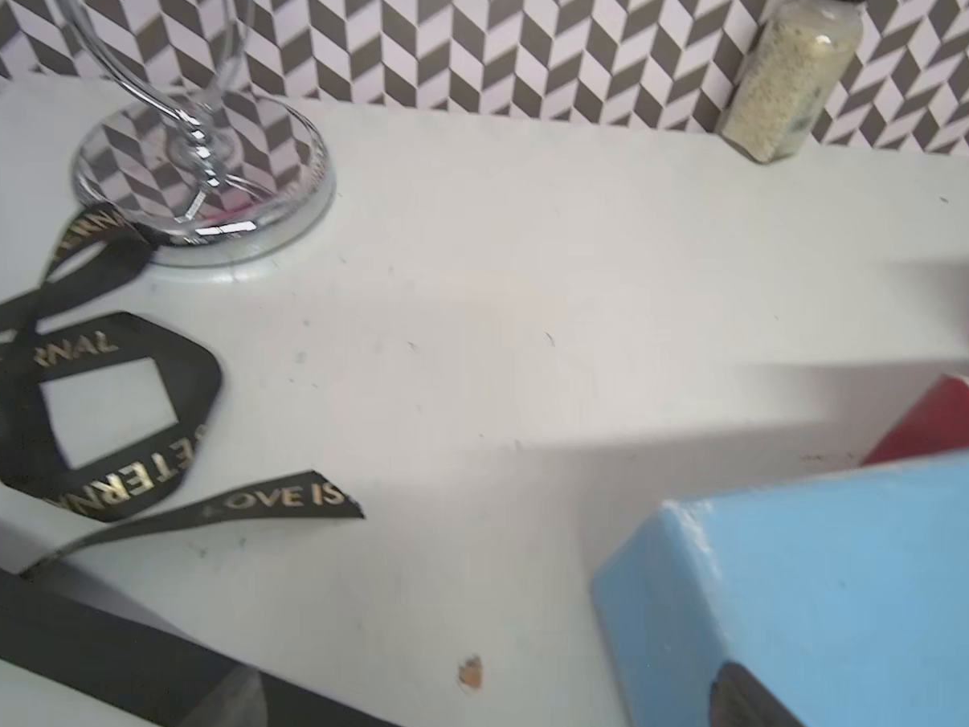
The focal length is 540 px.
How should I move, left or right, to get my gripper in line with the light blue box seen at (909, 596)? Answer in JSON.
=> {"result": "right"}
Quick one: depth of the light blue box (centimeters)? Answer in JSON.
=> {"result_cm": 15.8}
